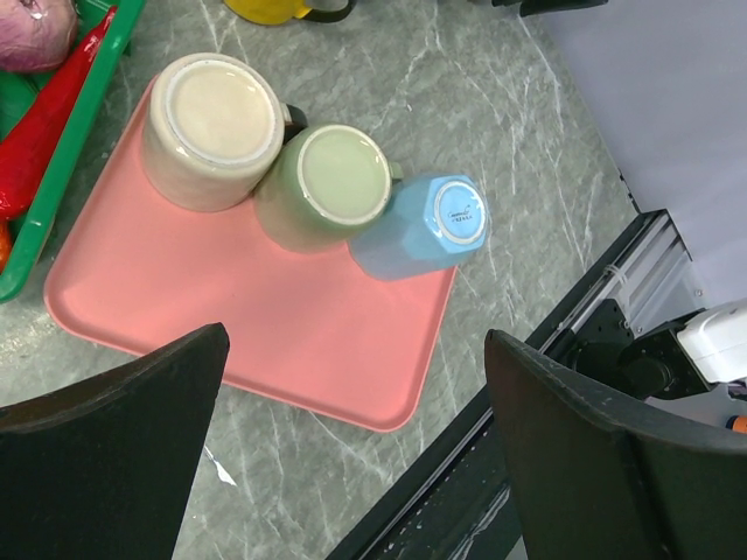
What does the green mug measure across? roughly 7.6cm
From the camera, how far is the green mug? roughly 31.1cm
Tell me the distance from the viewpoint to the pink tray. roughly 39.8cm
